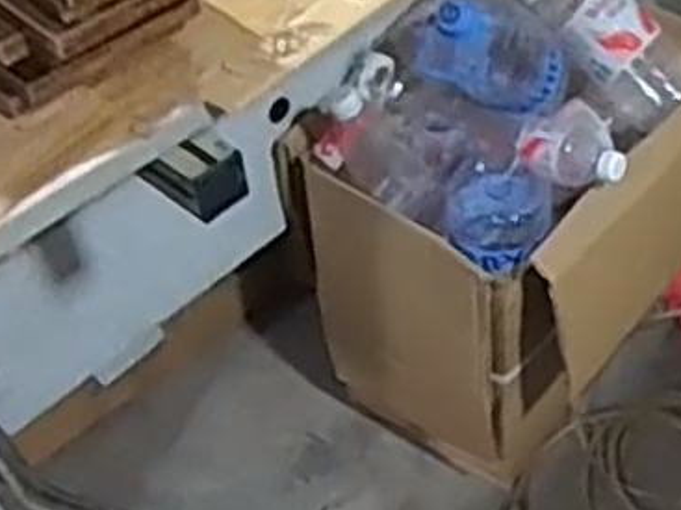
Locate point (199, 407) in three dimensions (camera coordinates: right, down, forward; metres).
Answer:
(-0.191, 0.218, 1.761)

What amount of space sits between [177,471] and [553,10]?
30.76 inches

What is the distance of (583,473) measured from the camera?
1.578 meters

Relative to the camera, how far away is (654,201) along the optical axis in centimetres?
133.2

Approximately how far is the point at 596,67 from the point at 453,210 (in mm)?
224

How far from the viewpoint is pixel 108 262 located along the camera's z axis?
128.9 cm

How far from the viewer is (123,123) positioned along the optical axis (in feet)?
2.527

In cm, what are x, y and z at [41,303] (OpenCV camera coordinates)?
(-27.8, 5.2, 125.5)

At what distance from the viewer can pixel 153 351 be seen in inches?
69.50

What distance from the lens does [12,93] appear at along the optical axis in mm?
753

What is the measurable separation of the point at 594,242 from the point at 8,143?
0.675 metres

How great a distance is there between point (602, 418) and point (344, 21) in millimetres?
946

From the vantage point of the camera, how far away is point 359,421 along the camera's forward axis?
1689 mm

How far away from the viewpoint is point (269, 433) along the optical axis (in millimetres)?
1694

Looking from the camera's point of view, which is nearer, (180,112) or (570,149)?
(180,112)

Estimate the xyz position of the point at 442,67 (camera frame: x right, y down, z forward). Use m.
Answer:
(0.112, -0.196, 1.304)

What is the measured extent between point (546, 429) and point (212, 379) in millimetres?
528

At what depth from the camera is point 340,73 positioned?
1.370 m

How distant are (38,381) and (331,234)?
13.09 inches
